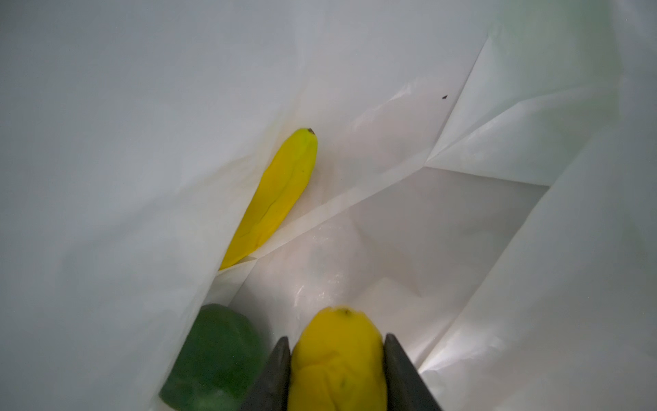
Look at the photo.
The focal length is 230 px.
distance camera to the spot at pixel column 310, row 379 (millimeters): 74
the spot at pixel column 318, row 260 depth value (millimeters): 192
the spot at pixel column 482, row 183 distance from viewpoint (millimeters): 164
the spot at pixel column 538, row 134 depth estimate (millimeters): 158
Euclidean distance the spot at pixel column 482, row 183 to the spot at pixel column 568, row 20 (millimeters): 119
